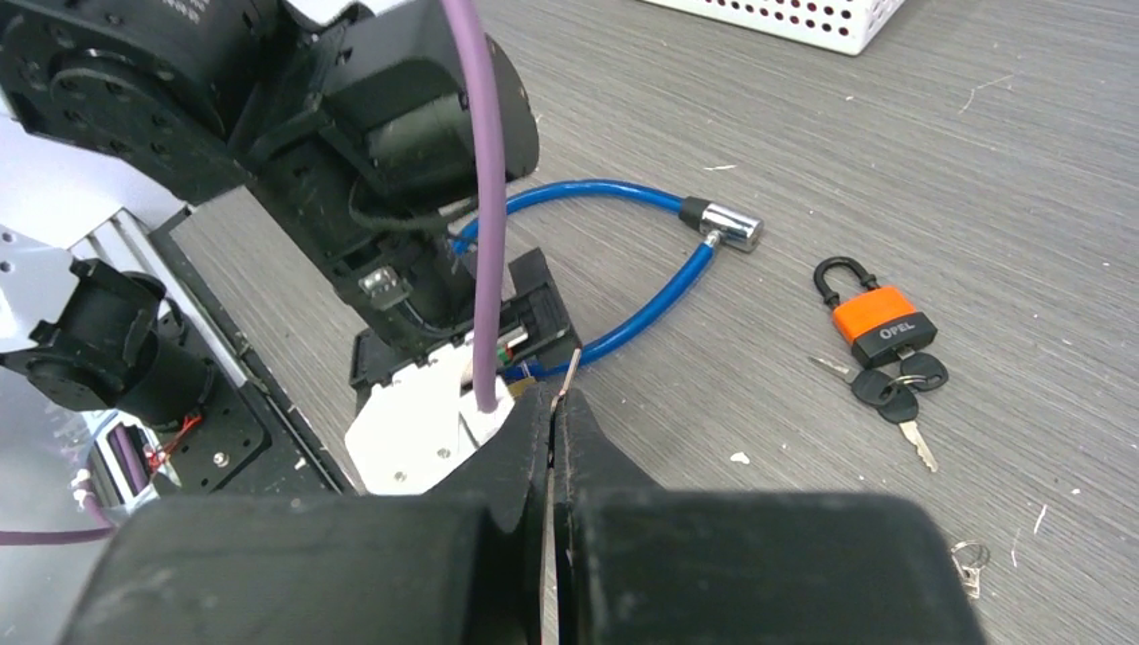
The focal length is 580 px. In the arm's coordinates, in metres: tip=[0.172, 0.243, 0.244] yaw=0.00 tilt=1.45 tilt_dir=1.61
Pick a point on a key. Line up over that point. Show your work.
Key: at (872, 389)
Spot straight below the gripper: (656, 568)
Offset right in the image ≈ 0.139 m
Offset up in the image ≈ 0.093 m
Image right, in the arm's axes = (cos(yaw), sin(yaw)) = (cos(0.00), sin(0.00)) = (1.000, 0.000)
Image up, in the arm's axes = (-sin(yaw), cos(yaw)) = (0.000, 1.000)
Move = offset right × image right + offset up × image up = 0.139 × (1.000, 0.000) + 0.093 × (0.000, 1.000) = (0.139, 0.093) m
New position = tip + move = (0.172, 0.243) + (0.139, 0.093) = (0.311, 0.336) m
Distance to move = √(0.139² + 0.093²) = 0.167 m
Lined up before the move (within 0.02 m)? 0.167 ≥ 0.02, so no
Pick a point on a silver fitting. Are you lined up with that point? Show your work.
Silver fitting: at (742, 227)
Spot straight below the gripper: (656, 568)
Offset right in the image ≈ 0.083 m
Offset up in the image ≈ 0.219 m
Image right, in the arm's axes = (cos(yaw), sin(yaw)) = (cos(0.00), sin(0.00)) = (1.000, 0.000)
Image up, in the arm's axes = (-sin(yaw), cos(yaw)) = (0.000, 1.000)
Move = offset right × image right + offset up × image up = 0.083 × (1.000, 0.000) + 0.219 × (0.000, 1.000) = (0.083, 0.219) m
New position = tip + move = (0.172, 0.243) + (0.083, 0.219) = (0.255, 0.462) m
Distance to move = √(0.083² + 0.219²) = 0.234 m
Lined up (within 0.02 m)? 0.234 ≥ 0.02, so no
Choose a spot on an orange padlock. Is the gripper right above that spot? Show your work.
Orange padlock: at (884, 325)
Spot straight below the gripper: (656, 568)
Offset right in the image ≈ 0.152 m
Offset up in the image ≈ 0.126 m
Image right, in the arm's axes = (cos(yaw), sin(yaw)) = (cos(0.00), sin(0.00)) = (1.000, 0.000)
Image up, in the arm's axes = (-sin(yaw), cos(yaw)) = (0.000, 1.000)
Move = offset right × image right + offset up × image up = 0.152 × (1.000, 0.000) + 0.126 × (0.000, 1.000) = (0.152, 0.126) m
New position = tip + move = (0.172, 0.243) + (0.152, 0.126) = (0.324, 0.369) m
Distance to move = √(0.152² + 0.126²) = 0.197 m
Lined up (within 0.02 m)? 0.197 ≥ 0.02, so no
